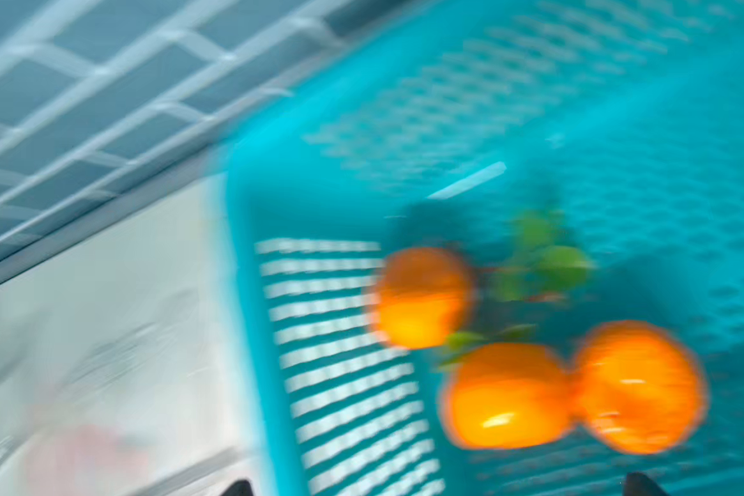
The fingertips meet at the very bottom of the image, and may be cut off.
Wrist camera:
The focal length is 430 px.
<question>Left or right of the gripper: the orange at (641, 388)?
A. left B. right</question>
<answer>B. right</answer>
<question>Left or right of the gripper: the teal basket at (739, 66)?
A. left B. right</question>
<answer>B. right</answer>
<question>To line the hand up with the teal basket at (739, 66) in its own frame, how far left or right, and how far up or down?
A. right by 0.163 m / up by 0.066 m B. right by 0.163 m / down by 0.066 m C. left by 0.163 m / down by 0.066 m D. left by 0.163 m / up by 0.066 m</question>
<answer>A. right by 0.163 m / up by 0.066 m</answer>
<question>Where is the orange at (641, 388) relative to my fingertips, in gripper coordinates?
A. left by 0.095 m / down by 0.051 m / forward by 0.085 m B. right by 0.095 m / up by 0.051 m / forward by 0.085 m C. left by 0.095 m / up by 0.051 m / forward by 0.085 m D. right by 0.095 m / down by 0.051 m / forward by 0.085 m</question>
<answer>D. right by 0.095 m / down by 0.051 m / forward by 0.085 m</answer>
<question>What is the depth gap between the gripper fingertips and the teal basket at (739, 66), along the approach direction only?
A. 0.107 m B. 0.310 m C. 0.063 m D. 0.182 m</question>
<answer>D. 0.182 m</answer>
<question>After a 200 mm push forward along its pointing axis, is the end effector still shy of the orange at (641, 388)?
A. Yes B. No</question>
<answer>B. No</answer>
